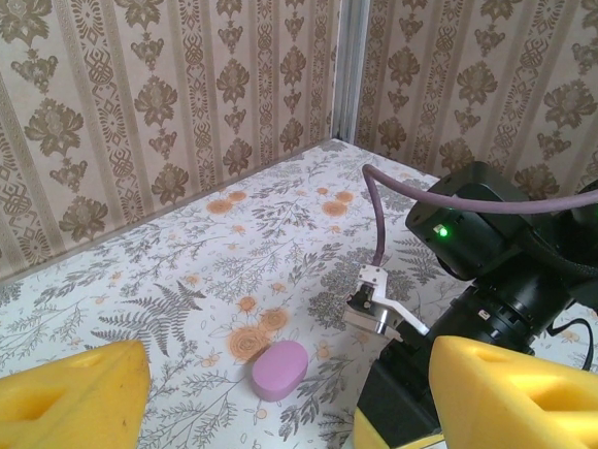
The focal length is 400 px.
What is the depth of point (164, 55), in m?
0.559
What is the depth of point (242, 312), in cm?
45.9
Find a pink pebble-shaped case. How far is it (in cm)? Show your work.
Pixel: (280, 369)
Edges: (256, 393), (302, 347)
Size in the image = √((302 − 256)² + (393 − 347)²) = 65 px
Physical size ≈ 6.1 cm
Depth = focal length × physical size ÷ size in the image = 400 × 6.1 ÷ 65 = 37.5 cm
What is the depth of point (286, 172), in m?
0.732
